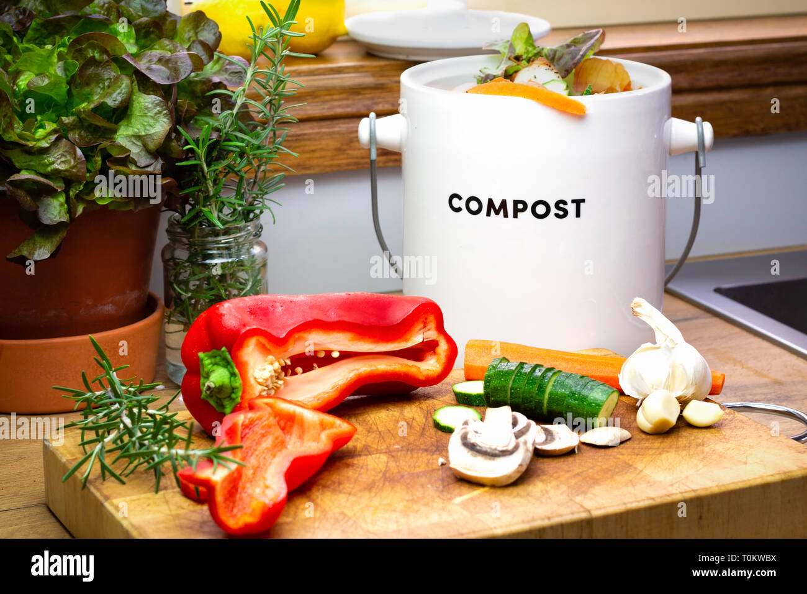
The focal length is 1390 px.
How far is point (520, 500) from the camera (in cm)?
61.8
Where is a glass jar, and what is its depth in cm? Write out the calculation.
Location: (206, 276)
Edge pixels: (166, 370), (254, 220)
Size in pixels = √((254 - 166)² + (370 - 220)²) = 174 px
True size ≈ 9.7 cm
Depth = focal length × true size / size in pixels = 1390 × 9.7 / 174 = 77.5 cm
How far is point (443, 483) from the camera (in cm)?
63.3
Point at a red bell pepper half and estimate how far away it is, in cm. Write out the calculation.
Location: (312, 351)
Edge pixels: (184, 363), (448, 336)
Size in pixels = √((448 - 184)² + (363 - 336)²) = 265 px
True size ≈ 13.4 cm
Depth = focal length × true size / size in pixels = 1390 × 13.4 / 265 = 70.3 cm
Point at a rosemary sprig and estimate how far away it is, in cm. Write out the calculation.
Location: (133, 430)
Edge pixels: (54, 388), (241, 464)
Size in pixels = √((241 - 54)² + (464 - 388)²) = 202 px
True size ≈ 9.4 cm
Depth = focal length × true size / size in pixels = 1390 × 9.4 / 202 = 64.7 cm
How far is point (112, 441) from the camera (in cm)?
63.6
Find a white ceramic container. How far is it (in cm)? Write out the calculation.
Location: (543, 201)
Edge pixels: (366, 118), (662, 281)
Size in pixels = √((662 - 366)² + (281 - 118)²) = 338 px
True size ≈ 18.1 cm
Depth = focal length × true size / size in pixels = 1390 × 18.1 / 338 = 74.4 cm
